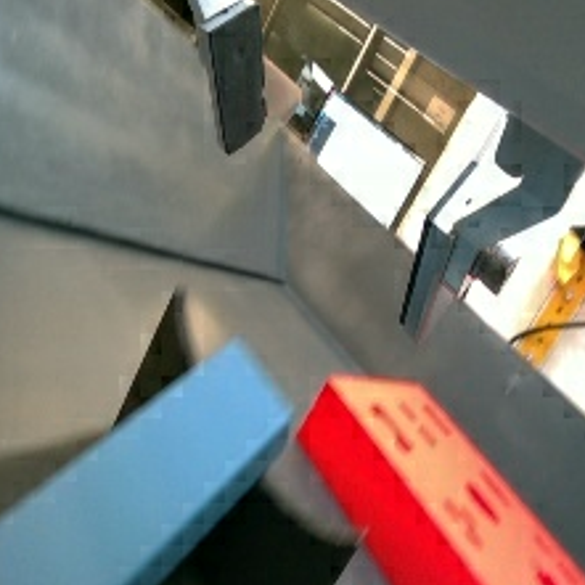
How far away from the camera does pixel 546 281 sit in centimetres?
58.4

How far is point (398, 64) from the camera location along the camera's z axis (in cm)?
405.1

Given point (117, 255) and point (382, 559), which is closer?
point (382, 559)

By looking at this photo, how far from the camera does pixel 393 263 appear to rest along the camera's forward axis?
1.984ft

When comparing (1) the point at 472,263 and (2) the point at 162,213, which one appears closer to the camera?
(1) the point at 472,263

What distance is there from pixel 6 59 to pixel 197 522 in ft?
1.009

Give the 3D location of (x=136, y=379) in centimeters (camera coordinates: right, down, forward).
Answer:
(-7.9, 3.3, 21.0)

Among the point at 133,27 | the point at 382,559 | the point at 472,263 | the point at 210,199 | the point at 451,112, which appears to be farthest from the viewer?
the point at 451,112

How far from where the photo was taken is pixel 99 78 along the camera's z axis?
0.378 m

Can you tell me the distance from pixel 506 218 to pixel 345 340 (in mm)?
523

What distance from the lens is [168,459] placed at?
148 mm

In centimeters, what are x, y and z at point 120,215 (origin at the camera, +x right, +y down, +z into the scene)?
(-15.8, -5.3, 38.2)

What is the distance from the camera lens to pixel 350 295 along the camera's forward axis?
2.034ft

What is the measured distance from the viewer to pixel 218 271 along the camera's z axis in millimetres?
501

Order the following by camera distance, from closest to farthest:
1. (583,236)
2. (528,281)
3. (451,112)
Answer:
(583,236) < (528,281) < (451,112)

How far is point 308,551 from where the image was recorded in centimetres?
16.2

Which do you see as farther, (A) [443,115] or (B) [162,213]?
(A) [443,115]

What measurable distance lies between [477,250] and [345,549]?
3.95 inches

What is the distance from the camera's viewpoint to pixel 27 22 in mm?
325

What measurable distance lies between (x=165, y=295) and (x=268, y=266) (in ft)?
0.822

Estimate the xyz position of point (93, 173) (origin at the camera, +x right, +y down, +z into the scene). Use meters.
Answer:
(-0.173, -0.078, 0.361)

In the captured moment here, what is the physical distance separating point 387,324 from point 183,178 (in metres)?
0.317

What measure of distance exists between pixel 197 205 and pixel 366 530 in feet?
1.047
